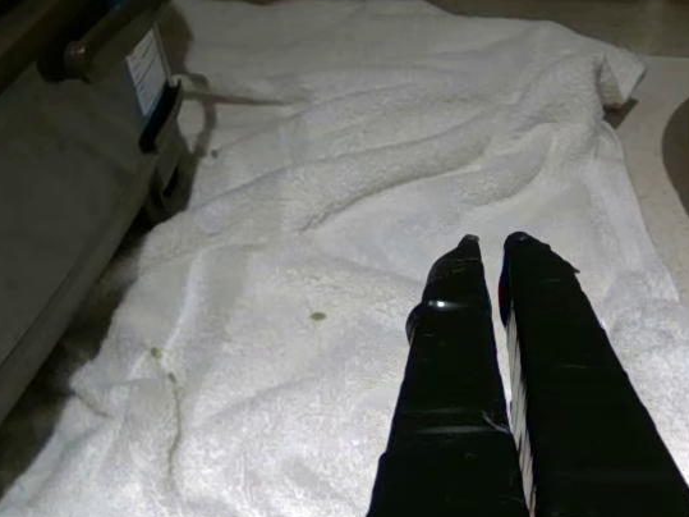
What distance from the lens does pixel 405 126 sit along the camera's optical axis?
50.1 cm

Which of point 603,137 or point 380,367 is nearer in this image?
point 380,367

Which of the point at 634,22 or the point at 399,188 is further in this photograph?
the point at 634,22

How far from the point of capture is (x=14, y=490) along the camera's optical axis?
0.351 metres

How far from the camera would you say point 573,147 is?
475 mm

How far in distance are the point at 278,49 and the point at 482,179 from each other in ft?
0.648

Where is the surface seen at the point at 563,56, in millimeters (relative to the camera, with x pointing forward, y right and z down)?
(530, 142, -130)

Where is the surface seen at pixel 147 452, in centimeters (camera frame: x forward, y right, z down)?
(34.9, -8.0, 8.0)

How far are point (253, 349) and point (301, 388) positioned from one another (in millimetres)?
34

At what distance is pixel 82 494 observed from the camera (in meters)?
0.341

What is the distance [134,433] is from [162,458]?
0.060ft

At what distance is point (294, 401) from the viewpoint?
1.180 ft

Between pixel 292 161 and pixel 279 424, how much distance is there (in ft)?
0.603

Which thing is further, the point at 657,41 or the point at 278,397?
the point at 657,41

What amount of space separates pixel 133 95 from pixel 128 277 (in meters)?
0.089

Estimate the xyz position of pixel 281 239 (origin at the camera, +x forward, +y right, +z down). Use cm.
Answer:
(43.7, -3.1, -0.9)

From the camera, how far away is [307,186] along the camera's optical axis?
46.4 cm

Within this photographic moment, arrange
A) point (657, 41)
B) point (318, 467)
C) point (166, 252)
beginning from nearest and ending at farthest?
point (318, 467), point (166, 252), point (657, 41)

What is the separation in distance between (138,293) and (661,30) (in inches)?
16.19

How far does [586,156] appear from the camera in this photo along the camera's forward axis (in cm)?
47.3

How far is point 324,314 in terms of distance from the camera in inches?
15.63

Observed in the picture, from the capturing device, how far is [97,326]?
1.342 feet

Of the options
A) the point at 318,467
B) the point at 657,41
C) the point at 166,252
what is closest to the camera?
the point at 318,467
